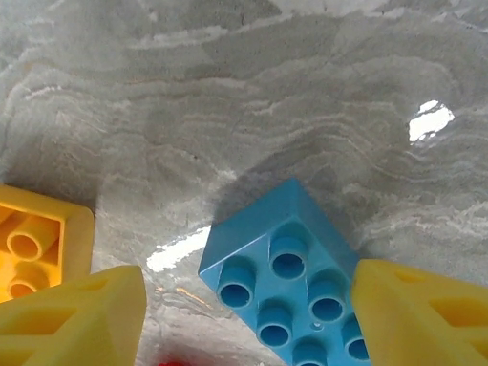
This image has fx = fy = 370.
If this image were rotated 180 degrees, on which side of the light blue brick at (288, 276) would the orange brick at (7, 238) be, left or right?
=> Right
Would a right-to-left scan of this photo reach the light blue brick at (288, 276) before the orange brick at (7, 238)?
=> Yes
